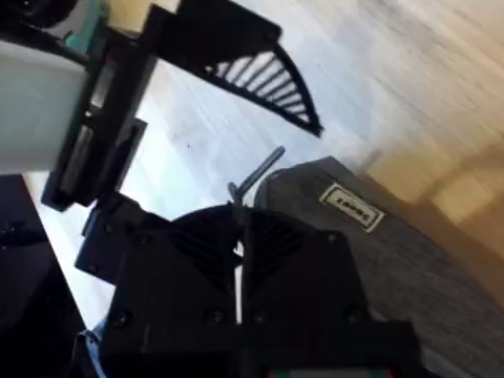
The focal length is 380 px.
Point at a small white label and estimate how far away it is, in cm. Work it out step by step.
Pixel: (338, 197)
Edges: (326, 190), (377, 223)
Apparent size = sqrt((377 - 326)**2 + (223 - 190)**2) = 61 px
Physical size ~ 3.8 cm
Depth = focal length * physical size / apparent size = 380 * 3.8 / 61 = 23.7 cm
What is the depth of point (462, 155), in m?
0.251
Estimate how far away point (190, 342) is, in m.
0.101
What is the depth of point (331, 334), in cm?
10.1
